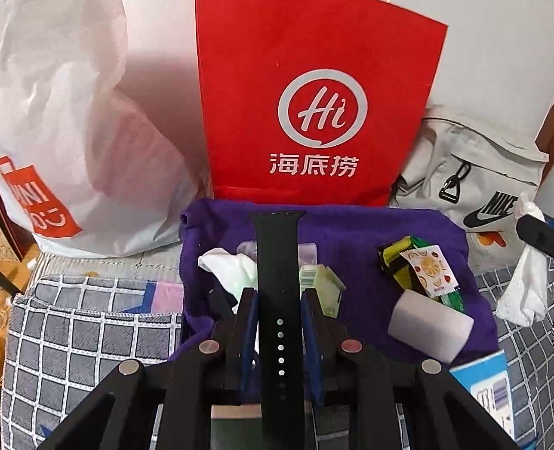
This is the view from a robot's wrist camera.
> Is the purple towel seen at (351, 240) more distant from the camera than 400 mm? Return a boolean.
false
> how far away is the surface at (283, 302) from the camera in this shot
[mm] Roughly is fine.
121 mm
> How far apart, point to point, are the purple towel seen at (351, 240) and the surface at (271, 62) (mm)? Roughly is fine.
223 mm
> Tell me the distance between the camera and the surface at (271, 62). [mm] Roughly is fine.
190 mm
> What depth would a depth sensor at the camera report for the surface at (294, 206) (mm)? Roughly is fine.
308 mm
> Give me the depth of the red paper bag seen at (317, 102). [mm] Roughly is fine.
220 mm
> What's the range from the camera to the surface at (70, 252) (mm)? Roughly is fine.
255 mm
> How far is the surface at (254, 194) beyond the surface at (342, 114) as seen from the camera (mm)? Roughly is fine.
76 mm
